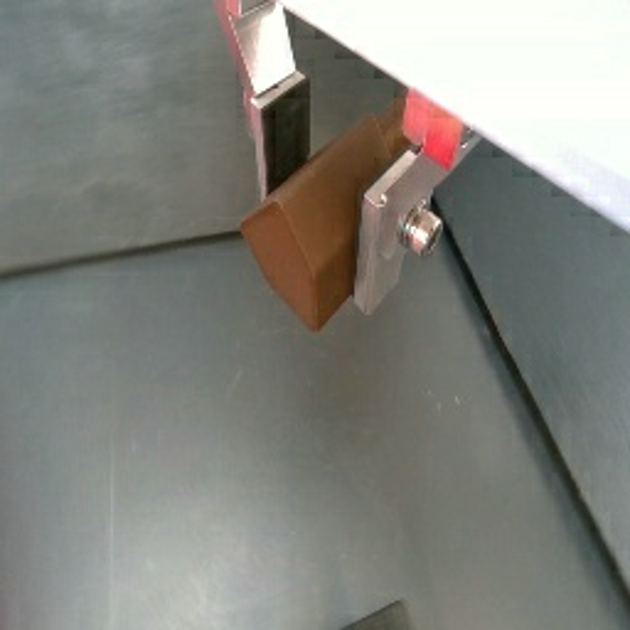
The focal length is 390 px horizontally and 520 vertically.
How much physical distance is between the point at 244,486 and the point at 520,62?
19.5 centimetres

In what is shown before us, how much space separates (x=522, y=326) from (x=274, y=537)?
0.183m

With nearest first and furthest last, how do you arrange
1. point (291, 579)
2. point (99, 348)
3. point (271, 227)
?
point (271, 227) → point (291, 579) → point (99, 348)

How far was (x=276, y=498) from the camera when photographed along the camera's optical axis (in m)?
0.211

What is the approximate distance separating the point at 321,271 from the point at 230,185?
18.7 centimetres

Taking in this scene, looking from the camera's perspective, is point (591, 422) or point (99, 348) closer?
point (591, 422)

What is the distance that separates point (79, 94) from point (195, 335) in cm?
14.3

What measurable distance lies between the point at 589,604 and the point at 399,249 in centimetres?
18.7

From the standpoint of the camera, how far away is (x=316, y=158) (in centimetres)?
11.8

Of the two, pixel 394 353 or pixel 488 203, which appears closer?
pixel 394 353

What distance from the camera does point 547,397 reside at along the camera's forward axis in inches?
9.02

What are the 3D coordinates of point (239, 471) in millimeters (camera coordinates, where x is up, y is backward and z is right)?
(-66, -217, -38)

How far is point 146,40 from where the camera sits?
0.256 metres

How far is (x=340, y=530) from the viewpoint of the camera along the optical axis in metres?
0.205

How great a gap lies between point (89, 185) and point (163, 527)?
18.0cm

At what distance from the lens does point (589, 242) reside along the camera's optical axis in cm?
23.3

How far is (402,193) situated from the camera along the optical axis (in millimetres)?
107

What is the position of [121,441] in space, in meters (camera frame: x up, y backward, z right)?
(-0.055, -0.221, -0.108)

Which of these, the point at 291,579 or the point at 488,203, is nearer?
the point at 291,579

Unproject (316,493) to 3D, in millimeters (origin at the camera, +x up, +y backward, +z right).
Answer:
(-75, -213, 5)

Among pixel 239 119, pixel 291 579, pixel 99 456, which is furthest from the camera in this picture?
pixel 239 119

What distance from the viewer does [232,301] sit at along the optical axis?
269 millimetres

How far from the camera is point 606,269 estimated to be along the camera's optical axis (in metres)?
0.224
